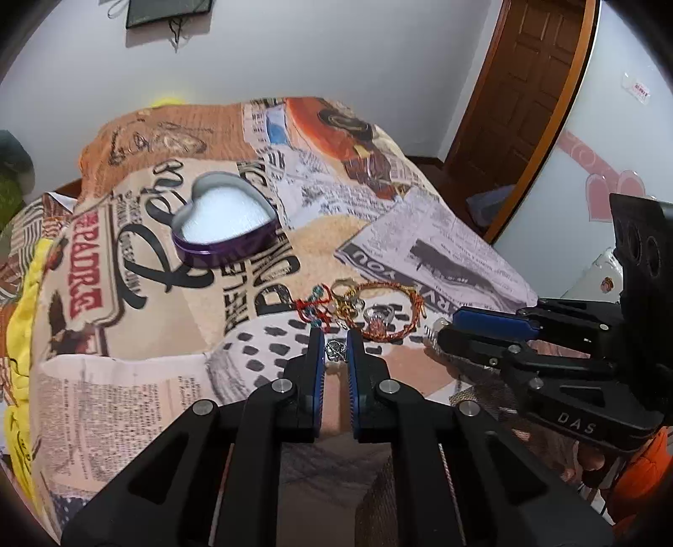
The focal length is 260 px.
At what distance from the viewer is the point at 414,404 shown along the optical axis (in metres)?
0.069

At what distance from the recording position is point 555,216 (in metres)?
0.822

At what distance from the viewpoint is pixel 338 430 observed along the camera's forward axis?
0.356 feet

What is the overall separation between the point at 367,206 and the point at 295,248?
5.64 inches

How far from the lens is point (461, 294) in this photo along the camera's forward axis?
0.226 metres

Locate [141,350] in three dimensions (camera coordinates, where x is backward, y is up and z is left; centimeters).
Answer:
(-13.8, -5.6, 13.8)

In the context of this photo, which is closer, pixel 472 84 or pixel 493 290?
pixel 493 290

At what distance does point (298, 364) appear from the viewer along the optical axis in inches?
3.68

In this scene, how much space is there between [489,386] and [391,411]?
10.1cm

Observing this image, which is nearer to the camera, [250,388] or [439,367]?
[250,388]

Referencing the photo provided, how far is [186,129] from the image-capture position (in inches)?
18.08

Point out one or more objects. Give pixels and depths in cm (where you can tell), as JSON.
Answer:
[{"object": "orange cord bracelet", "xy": [390, 309]}, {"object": "purple heart-shaped tin", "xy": [224, 227], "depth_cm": 21.9}, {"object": "small silver charm", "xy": [334, 350], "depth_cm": 15.0}, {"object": "wooden door", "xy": [517, 92], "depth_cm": 115.4}]

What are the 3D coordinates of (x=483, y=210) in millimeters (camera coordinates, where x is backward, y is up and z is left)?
(-1451, 393, -946)

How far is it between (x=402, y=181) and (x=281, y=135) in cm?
31.4

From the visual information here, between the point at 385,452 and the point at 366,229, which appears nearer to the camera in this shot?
the point at 385,452

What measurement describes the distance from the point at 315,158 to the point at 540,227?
1.084 metres

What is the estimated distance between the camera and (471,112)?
1572 mm

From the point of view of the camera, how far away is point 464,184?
73.79 inches
